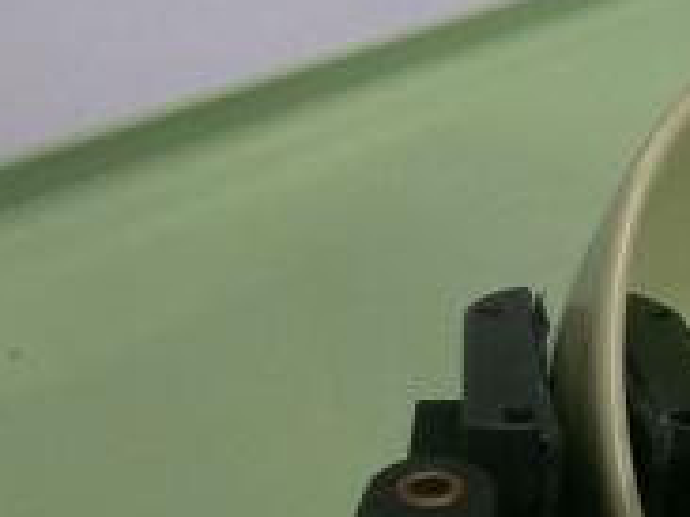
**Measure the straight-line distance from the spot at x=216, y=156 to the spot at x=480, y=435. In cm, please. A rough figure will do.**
14

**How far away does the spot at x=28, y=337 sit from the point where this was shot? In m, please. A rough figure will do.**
0.17

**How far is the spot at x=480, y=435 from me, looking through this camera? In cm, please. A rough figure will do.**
7

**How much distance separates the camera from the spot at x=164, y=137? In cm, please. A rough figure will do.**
19

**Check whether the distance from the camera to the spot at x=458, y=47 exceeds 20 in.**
Nope

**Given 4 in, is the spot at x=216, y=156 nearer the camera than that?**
Nope

